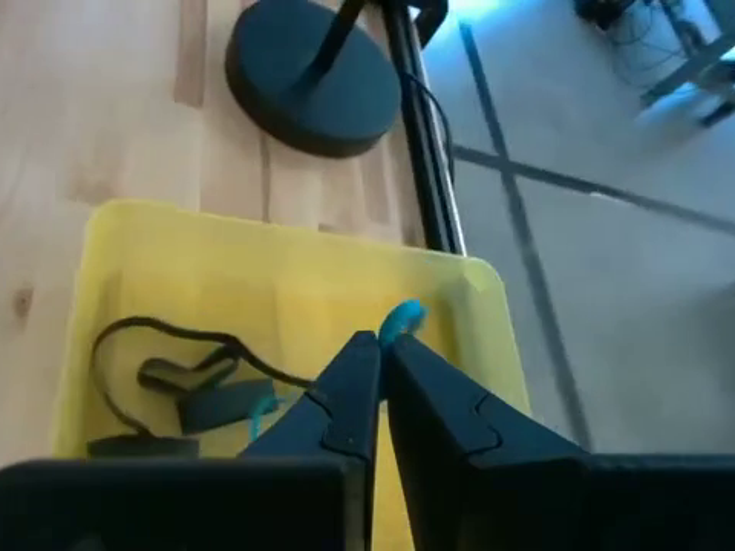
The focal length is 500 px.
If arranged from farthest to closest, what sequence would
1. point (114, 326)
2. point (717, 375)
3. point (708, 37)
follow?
point (708, 37), point (717, 375), point (114, 326)

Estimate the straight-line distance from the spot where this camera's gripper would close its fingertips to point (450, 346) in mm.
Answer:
275

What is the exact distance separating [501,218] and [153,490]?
1.890 metres

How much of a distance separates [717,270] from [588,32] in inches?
59.73

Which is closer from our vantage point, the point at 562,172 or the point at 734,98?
the point at 562,172

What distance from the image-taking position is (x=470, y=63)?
2.201 m

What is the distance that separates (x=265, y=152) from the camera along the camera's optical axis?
0.378 m

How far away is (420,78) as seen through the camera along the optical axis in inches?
18.77

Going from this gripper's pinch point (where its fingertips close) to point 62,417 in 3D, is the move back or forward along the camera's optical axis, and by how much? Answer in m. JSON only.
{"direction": "forward", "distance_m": 0.113}

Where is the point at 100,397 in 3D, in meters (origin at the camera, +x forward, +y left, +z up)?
(0.259, 0.142, -0.065)

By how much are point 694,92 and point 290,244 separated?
3.840 m

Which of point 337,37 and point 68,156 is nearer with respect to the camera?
point 68,156

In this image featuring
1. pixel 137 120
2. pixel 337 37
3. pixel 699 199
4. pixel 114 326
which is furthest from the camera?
pixel 699 199

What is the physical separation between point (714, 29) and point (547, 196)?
2.104 meters

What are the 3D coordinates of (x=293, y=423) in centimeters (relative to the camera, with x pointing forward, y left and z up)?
(6.7, 1.0, -2.0)

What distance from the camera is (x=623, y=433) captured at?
167.1 centimetres

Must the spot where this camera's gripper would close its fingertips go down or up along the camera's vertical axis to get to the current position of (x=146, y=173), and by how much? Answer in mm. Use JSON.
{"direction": "up", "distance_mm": 85}

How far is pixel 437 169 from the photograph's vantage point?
44.1 centimetres

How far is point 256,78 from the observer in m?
0.370

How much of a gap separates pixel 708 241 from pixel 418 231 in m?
2.652

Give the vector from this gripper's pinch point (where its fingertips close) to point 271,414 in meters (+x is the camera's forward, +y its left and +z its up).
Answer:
(0.181, 0.061, -0.063)

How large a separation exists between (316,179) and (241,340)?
146 mm

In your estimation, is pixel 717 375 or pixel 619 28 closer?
pixel 717 375

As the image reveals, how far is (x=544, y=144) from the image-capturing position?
7.213 ft

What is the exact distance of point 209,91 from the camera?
377 millimetres

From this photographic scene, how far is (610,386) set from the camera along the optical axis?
1736mm

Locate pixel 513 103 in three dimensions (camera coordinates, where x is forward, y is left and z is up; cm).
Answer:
(222.6, -64.1, 75.9)
